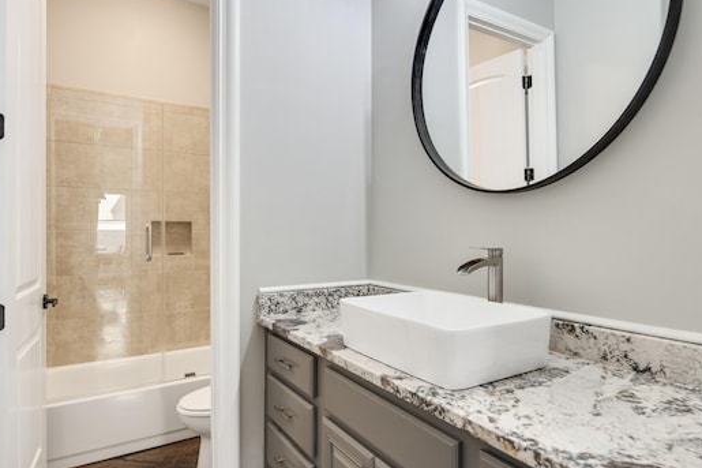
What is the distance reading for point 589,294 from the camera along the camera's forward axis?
105cm

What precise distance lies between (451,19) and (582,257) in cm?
92

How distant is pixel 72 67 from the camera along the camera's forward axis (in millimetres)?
2645

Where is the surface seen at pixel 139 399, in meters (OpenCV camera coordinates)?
(-1.13, 0.88, 2.25)

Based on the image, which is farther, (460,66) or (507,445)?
(460,66)

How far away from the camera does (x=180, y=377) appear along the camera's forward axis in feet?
9.56

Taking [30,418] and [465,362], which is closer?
[465,362]

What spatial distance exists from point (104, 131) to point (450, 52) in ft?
7.59

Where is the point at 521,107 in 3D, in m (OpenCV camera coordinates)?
(0.49, -0.36, 1.22)

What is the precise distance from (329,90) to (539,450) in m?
1.51

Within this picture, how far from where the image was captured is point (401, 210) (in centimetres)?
168

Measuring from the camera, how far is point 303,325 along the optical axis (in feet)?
4.58

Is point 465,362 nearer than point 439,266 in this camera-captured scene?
Yes

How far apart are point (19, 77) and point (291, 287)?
4.03ft

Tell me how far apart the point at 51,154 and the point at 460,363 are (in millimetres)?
2786

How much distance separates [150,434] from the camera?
2.28 m

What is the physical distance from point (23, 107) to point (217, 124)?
0.71m

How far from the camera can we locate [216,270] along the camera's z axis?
1.55 meters

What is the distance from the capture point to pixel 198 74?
306 centimetres

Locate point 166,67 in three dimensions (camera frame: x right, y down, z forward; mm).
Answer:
(-1281, -1158, 2955)

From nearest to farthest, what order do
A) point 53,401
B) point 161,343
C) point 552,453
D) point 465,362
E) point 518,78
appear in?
point 552,453 < point 465,362 < point 518,78 < point 53,401 < point 161,343

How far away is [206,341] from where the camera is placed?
304 centimetres

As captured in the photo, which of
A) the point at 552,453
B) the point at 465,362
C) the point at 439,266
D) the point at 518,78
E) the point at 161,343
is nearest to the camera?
the point at 552,453
